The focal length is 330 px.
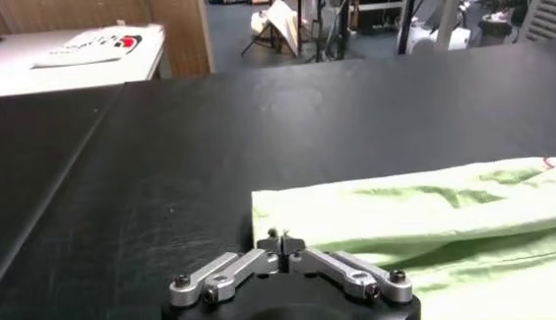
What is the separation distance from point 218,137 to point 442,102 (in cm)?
32.9

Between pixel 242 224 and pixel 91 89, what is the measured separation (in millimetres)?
471

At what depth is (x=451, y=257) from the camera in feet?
0.847

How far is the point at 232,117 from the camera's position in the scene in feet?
1.550

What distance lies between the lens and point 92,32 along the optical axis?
92.2 cm

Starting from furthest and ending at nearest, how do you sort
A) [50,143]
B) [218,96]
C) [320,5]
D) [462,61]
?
1. [320,5]
2. [462,61]
3. [218,96]
4. [50,143]

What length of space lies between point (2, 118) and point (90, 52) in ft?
1.033

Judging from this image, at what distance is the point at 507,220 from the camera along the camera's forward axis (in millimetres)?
256

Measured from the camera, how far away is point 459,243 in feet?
0.863

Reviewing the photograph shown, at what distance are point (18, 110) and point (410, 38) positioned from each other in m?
2.903

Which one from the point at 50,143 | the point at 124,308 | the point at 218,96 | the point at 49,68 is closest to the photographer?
the point at 124,308

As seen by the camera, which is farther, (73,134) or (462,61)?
(462,61)

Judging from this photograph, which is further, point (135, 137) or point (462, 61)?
point (462, 61)

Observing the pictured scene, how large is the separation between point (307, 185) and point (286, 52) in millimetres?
3143

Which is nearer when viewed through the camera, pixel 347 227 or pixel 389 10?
pixel 347 227

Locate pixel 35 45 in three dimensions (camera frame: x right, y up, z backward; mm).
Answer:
(-674, 317, -881)

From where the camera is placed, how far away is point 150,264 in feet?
0.847

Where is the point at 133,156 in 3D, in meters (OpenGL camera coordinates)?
(-0.180, 0.005, -0.397)

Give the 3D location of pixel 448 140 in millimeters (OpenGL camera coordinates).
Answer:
(207, 24, -401)

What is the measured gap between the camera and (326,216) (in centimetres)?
27.7

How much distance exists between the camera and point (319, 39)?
225.8 cm

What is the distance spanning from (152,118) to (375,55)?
2.973 meters

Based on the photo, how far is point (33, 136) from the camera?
44.9 centimetres
